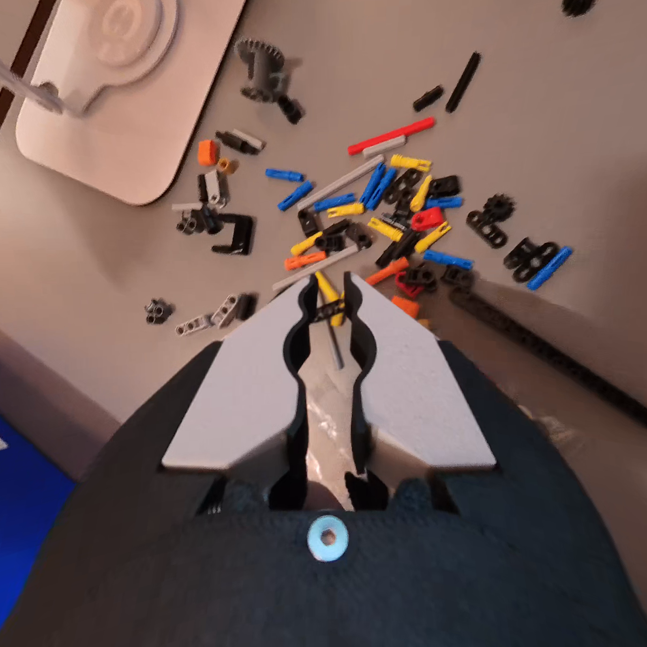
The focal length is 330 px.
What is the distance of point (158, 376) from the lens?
22.2cm

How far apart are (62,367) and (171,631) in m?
0.269

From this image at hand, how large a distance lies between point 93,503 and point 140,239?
0.696 ft

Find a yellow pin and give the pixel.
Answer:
(325,288)

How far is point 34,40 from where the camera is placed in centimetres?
27.0

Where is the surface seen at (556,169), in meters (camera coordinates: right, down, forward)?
(0.115, -0.076, 0.155)

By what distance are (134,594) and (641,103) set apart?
0.797 feet

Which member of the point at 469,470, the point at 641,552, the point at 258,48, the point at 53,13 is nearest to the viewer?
the point at 469,470

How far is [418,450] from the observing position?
0.066m

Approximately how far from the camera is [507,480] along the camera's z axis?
61 mm

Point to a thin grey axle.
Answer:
(336, 345)

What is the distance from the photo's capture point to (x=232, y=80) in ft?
0.693

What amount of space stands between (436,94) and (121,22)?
0.749 feet

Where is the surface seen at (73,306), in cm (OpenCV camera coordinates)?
(-18.5, -1.3, 24.6)

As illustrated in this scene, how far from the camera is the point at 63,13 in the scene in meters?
0.253

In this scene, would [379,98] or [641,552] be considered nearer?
[641,552]

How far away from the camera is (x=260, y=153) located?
20.4cm

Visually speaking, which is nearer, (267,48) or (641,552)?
(641,552)

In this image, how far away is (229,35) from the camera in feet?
0.684
